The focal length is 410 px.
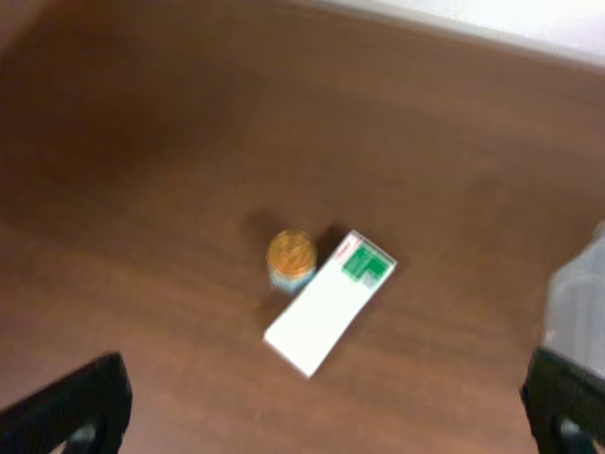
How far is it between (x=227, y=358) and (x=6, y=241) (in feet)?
0.827

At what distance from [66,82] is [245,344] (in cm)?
38.4

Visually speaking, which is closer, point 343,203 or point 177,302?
point 177,302

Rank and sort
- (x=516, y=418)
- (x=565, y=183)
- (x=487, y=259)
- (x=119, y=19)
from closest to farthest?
1. (x=516, y=418)
2. (x=487, y=259)
3. (x=565, y=183)
4. (x=119, y=19)

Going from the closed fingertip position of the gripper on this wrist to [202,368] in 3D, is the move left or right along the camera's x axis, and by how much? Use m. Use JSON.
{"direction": "left", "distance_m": 0.092}

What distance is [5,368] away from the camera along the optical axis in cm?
36.9

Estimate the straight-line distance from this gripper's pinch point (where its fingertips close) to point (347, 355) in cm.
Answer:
27.9

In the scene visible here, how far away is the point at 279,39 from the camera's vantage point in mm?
523

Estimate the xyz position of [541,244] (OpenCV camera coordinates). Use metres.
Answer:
(0.242, 0.017, 0.396)

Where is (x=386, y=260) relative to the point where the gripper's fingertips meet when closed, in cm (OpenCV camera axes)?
(7.0, -0.4, 27.0)

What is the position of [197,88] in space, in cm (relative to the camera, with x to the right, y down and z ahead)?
(-12.3, -16.3, 49.3)

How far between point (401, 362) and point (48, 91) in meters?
0.496

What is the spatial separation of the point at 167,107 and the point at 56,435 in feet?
1.506

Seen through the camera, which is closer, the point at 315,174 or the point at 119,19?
the point at 315,174

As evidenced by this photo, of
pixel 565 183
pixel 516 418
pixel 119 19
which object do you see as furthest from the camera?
pixel 119 19

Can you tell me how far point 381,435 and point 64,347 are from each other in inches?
11.24

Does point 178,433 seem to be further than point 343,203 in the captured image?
No

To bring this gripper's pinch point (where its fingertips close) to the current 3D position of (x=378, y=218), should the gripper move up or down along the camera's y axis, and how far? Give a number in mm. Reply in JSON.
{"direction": "up", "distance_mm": 42}

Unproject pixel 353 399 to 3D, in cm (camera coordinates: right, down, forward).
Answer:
(4.4, 14.6, 34.4)

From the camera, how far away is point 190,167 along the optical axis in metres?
0.448

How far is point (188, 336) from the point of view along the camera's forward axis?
374 millimetres

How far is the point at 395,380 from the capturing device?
349 mm

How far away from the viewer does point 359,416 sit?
33.9 cm

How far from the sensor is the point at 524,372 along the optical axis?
0.346 m

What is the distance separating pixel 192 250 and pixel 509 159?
0.352 m

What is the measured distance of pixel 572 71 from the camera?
19.21 inches

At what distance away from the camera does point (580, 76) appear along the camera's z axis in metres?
0.485
